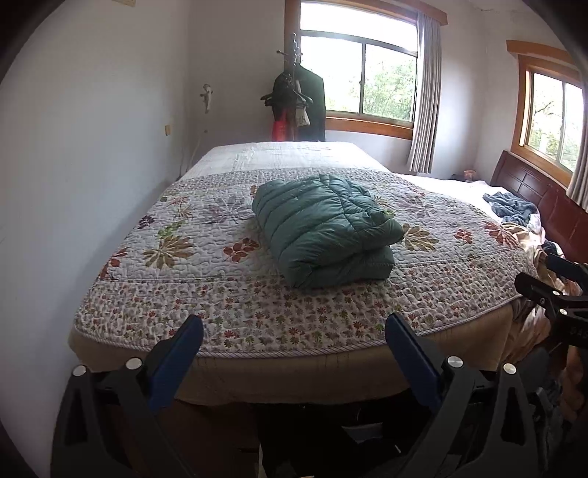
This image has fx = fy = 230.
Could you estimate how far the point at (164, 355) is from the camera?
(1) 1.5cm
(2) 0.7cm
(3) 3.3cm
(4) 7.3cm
(4)
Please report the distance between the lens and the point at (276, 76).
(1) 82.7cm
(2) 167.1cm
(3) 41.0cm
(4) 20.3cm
(2)
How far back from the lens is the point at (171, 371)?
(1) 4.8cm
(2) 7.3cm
(2)
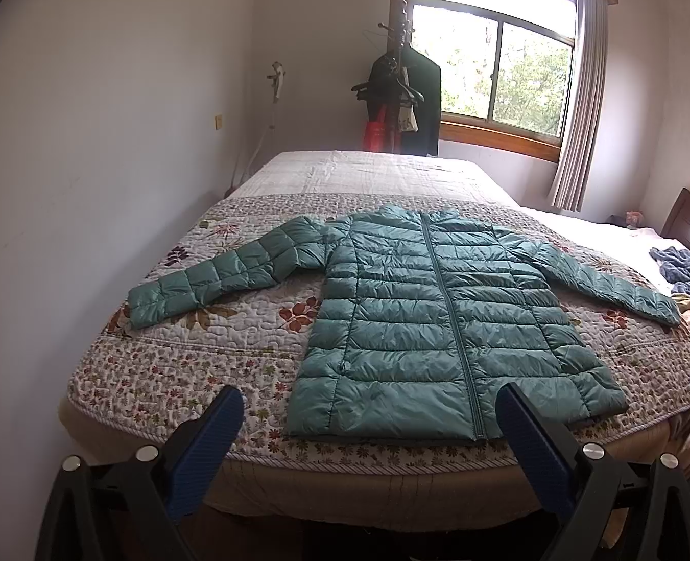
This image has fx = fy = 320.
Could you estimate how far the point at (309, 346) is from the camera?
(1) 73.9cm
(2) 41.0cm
(2)
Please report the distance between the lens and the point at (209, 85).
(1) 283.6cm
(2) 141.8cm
(2)
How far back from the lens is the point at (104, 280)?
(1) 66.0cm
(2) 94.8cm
(2)
